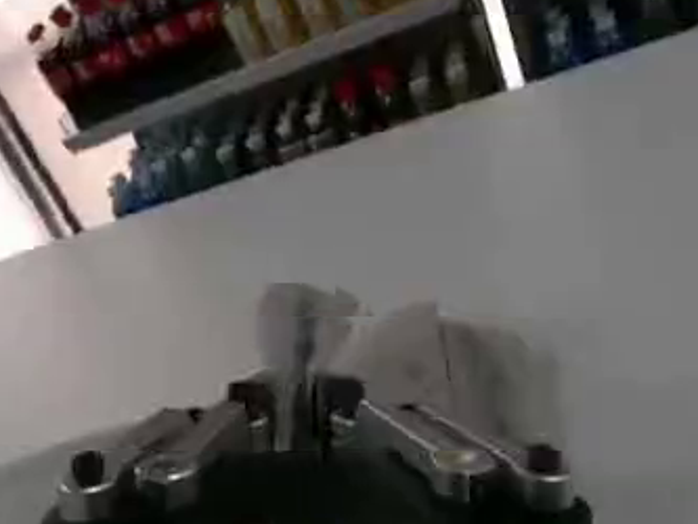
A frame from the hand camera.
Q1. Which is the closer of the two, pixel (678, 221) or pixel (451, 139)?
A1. Pixel (678, 221), I think.

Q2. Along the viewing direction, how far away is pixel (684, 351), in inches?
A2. 11.4 inches, roughly.

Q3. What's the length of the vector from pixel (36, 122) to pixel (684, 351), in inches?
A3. 90.9 inches

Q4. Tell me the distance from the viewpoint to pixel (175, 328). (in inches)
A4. It's 17.9 inches away.

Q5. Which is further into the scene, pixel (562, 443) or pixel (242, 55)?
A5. Farther: pixel (242, 55)

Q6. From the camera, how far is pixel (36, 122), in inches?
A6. Somewhere near 87.1 inches.

